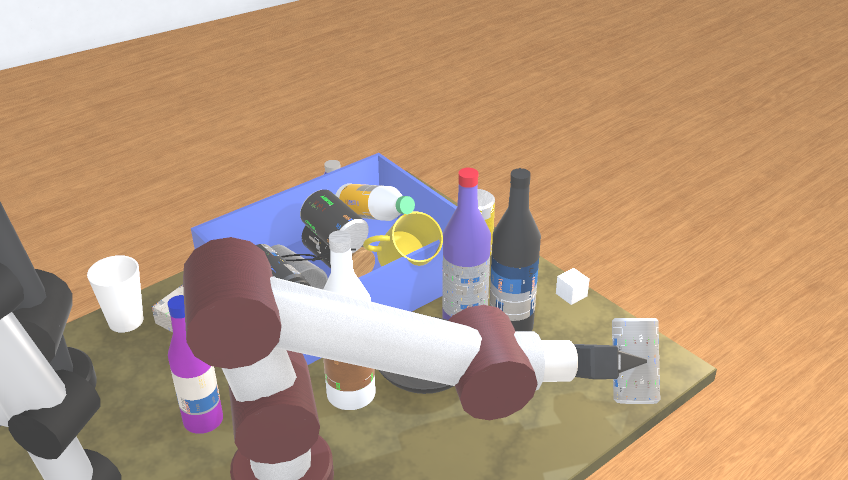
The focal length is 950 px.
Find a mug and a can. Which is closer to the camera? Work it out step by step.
Mug: at (406, 238), depth ≈ 167.6 cm
Can: at (641, 346), depth ≈ 134.1 cm
Comparison: 134.1 < 167.6
Closer to the camera: can
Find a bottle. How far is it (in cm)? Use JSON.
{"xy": [192, 378], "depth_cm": 134.3}
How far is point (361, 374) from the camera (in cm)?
141.0
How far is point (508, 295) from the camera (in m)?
1.519
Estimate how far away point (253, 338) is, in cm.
110.2
